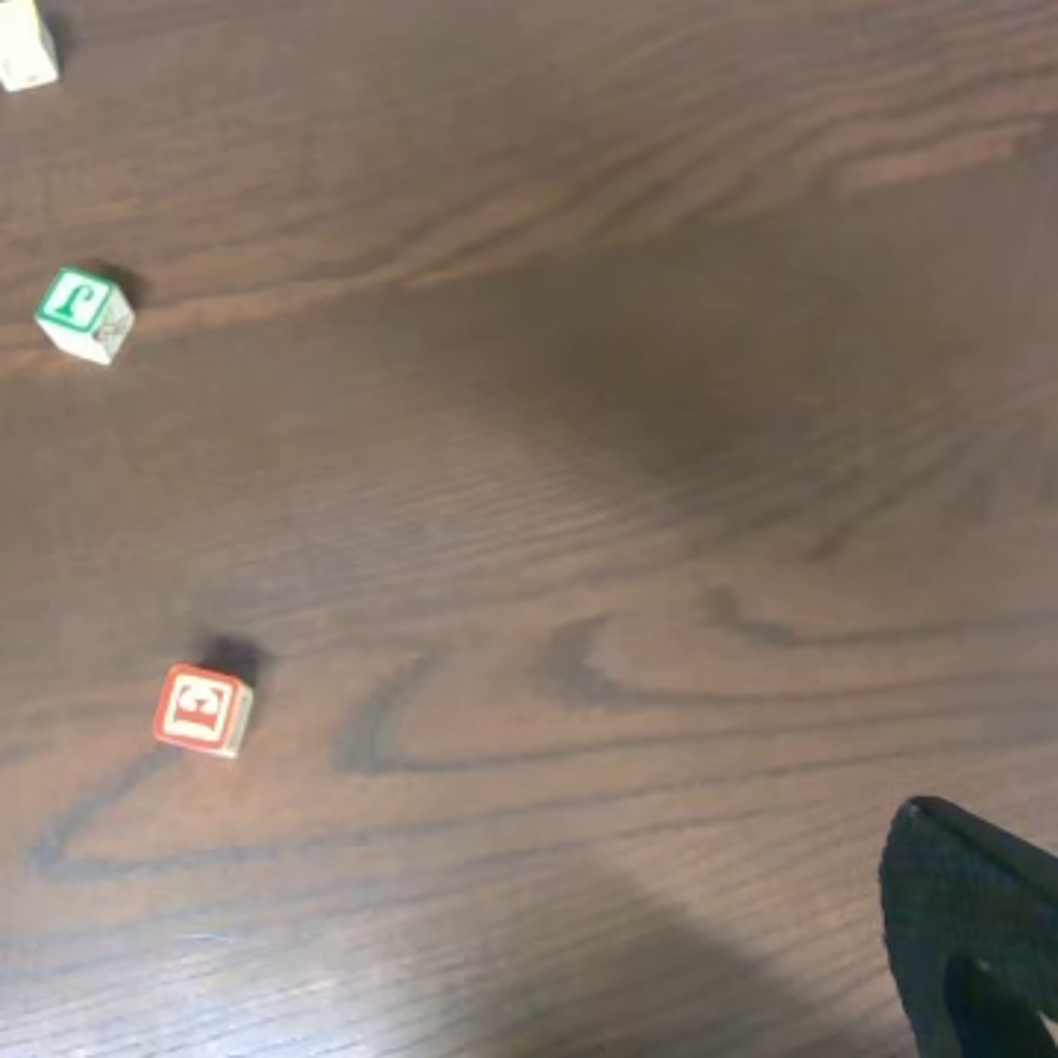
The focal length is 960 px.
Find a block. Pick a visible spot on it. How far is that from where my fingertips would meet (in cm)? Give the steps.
Where the fingertips would meet: at (406, 875), depth ≈ 9.5 cm
Block: at (204, 706), depth ≈ 38.8 cm
Forward = object depth - fingertip depth = 38.8 - 9.5 = 29.3 cm
Right of the fingertips ≈ -8.3 cm
Down from the fingertips ≈ 3.9 cm
Straight-line distance = sqrt(forward^2 + right^2 + down^2) = sqrt(29.3^2 + (-8.3)^2 + 3.9^2) = 30.7 cm
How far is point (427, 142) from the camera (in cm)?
49.7
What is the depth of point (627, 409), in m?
0.450
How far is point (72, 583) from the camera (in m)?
0.435
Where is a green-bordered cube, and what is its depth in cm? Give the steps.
Position in the image: (86, 318)
Edge pixels: (67, 352), (103, 281)
Apparent size = sqrt((103 - 67)^2 + (352 - 281)^2) = 80 px
True size ≈ 3.8 cm
Distance = focal length * true size / apparent size = 960 * 3.8 / 80 = 45.6 cm
